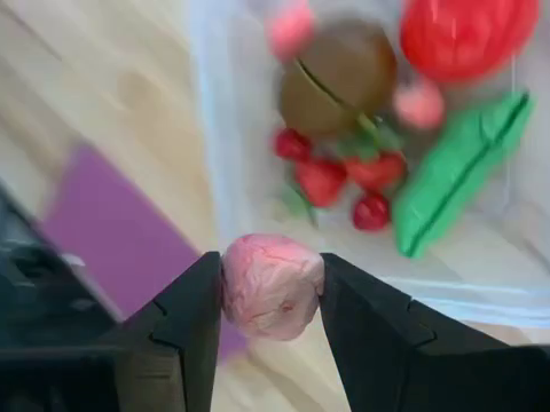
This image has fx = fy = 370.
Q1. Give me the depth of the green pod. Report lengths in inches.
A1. The green pod sits about 7.0 inches away.

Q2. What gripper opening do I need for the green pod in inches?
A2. Around 1.2 inches across.

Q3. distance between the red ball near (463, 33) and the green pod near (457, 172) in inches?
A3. Straight line: 2.4 inches.

